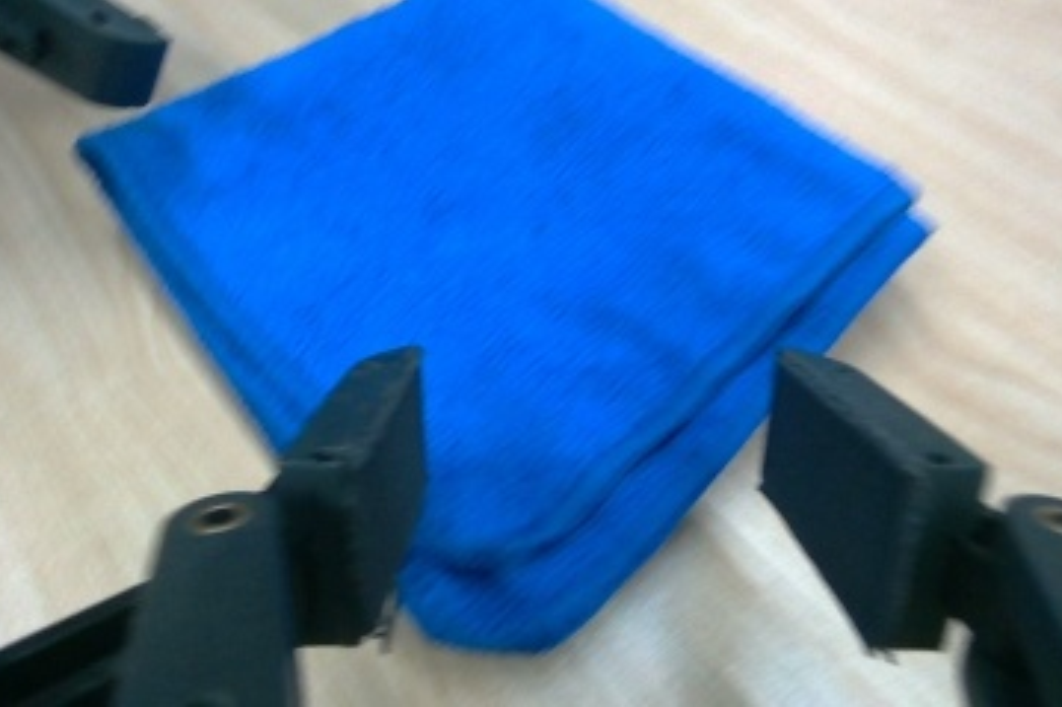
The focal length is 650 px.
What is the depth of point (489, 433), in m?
0.128
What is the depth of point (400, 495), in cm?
8.2
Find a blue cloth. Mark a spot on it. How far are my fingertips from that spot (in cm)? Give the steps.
Where the fingertips would meet: at (591, 389), depth ≈ 11.2 cm
Blue cloth: at (483, 184), depth ≈ 15.8 cm
Ahead = object depth - fingertip depth = 15.8 - 11.2 = 4.6 cm
Right of the fingertips ≈ -2.3 cm
Down from the fingertips ≈ -4.7 cm
Straight-line distance = sqrt(ahead^2 + right^2 + down^2) = sqrt(4.6^2 + (-2.3)^2 + (-4.7)^2) = 7.0 cm
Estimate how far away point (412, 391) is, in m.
0.088
